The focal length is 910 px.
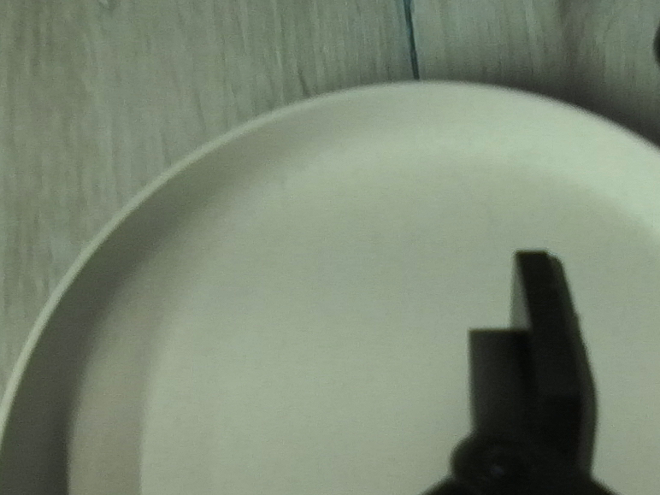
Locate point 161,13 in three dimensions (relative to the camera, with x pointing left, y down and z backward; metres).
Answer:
(0.053, -0.075, -0.309)

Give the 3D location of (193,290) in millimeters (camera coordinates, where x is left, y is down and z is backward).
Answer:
(41, 13, -291)

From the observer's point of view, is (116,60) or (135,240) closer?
(135,240)

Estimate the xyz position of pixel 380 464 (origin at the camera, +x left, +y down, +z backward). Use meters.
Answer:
(-0.016, 0.067, -0.283)

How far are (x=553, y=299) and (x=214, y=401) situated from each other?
176mm

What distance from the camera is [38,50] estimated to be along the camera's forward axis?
12.13 inches

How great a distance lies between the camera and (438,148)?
0.289 meters

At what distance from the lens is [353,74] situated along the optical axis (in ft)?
1.000

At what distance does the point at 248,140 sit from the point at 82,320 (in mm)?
71

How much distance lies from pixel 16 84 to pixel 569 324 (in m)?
0.232

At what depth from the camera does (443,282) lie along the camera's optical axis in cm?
28.9

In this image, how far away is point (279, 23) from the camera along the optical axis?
1.010 feet

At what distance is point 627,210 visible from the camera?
28.3cm

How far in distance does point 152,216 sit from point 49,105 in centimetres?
5.9

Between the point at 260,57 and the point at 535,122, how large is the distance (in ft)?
0.302

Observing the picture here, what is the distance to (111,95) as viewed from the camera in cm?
30.5

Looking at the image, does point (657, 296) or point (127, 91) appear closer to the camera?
point (657, 296)

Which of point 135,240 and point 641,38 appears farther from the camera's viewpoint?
point 641,38

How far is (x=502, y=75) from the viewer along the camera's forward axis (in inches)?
11.94

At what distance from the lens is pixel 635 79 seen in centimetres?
30.2
